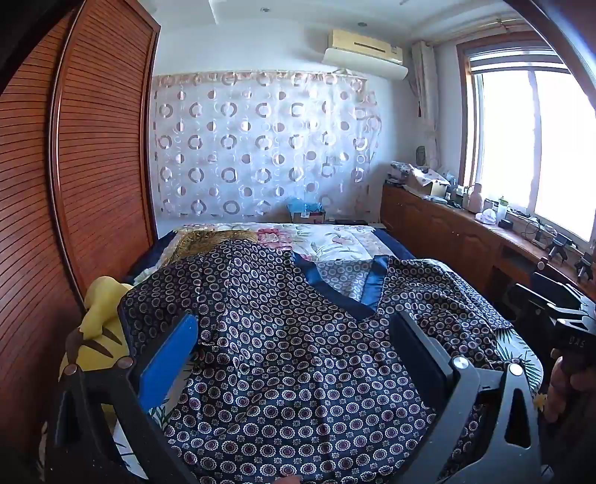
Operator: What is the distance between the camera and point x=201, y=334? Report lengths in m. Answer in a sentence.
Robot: Point x=201, y=334 lies at roughly 0.257 meters from the camera.
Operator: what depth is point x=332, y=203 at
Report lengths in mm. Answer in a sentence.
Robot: From the viewpoint of this photo, point x=332, y=203 is 2190 millimeters away.
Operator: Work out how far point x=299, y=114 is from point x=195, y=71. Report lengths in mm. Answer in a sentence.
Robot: From point x=299, y=114 to point x=195, y=71 it is 1078 millimeters.
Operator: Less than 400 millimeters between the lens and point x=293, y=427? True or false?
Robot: true
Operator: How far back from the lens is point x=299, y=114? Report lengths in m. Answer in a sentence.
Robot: From the viewpoint of this photo, point x=299, y=114 is 1.807 meters away.
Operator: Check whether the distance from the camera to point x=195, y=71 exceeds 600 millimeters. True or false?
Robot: true
